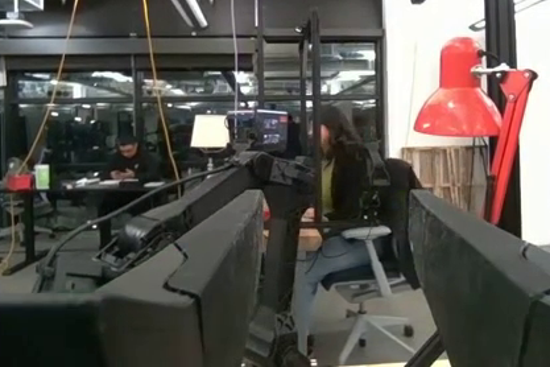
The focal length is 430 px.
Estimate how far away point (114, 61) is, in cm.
498.1
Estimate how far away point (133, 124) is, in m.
4.92
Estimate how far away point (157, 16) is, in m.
5.06
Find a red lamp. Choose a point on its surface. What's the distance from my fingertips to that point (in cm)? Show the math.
Where the fingertips would meet: at (339, 208), depth ≈ 11.0 cm
Red lamp: at (459, 114), depth ≈ 57.5 cm
Ahead = object depth − fingertip depth = 57.5 − 11.0 = 46.5 cm
Right of the fingertips ≈ 20.6 cm
Down from the fingertips ≈ -4.5 cm
Distance = √(ahead² + right² + down²) = √(46.5² + 20.6² + (-4.5)²) = 51.1 cm
